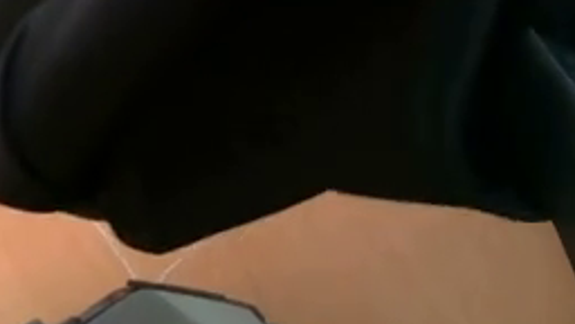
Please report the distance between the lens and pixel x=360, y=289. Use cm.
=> Roughly 129.1 centimeters.
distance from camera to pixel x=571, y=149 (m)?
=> Estimated at 0.156 meters.
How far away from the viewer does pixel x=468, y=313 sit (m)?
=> The depth is 1.383 meters.
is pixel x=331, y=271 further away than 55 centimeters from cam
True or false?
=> true
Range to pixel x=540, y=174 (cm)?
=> Looks like 16.8 centimeters.
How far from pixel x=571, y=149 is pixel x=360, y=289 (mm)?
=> That's roughly 1157 millimeters.
